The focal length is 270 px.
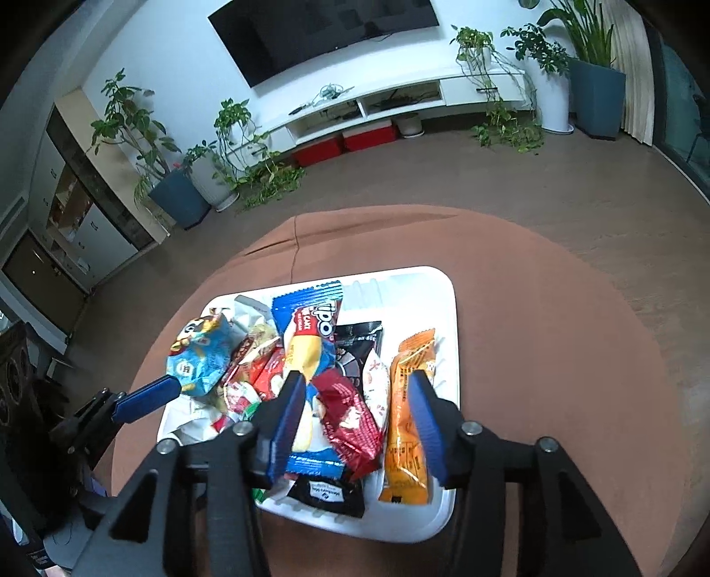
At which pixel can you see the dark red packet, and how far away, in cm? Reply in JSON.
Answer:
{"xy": [351, 417], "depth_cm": 15.6}

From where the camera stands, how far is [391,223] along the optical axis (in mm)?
313

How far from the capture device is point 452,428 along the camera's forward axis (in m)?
0.075

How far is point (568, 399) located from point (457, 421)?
0.145 meters

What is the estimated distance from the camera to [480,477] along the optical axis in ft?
0.175

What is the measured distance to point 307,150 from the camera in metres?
1.703

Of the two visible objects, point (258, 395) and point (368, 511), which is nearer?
point (368, 511)

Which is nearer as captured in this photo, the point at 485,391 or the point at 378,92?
the point at 485,391

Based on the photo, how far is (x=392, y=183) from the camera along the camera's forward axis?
1.283 meters

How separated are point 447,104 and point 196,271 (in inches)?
75.19

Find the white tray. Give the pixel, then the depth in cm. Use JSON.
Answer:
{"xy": [448, 311], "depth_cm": 19.1}

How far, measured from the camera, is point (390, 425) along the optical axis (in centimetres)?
16.2

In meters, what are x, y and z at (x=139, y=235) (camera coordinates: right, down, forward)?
(-2.504, -0.848, 2.304)

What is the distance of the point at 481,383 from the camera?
182 millimetres

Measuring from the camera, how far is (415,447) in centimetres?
14.8

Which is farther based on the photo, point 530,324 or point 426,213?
point 426,213

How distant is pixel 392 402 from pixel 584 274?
0.217m

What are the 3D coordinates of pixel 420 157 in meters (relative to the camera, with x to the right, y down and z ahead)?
(0.365, -0.863, 1.348)

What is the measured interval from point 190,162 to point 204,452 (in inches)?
93.31
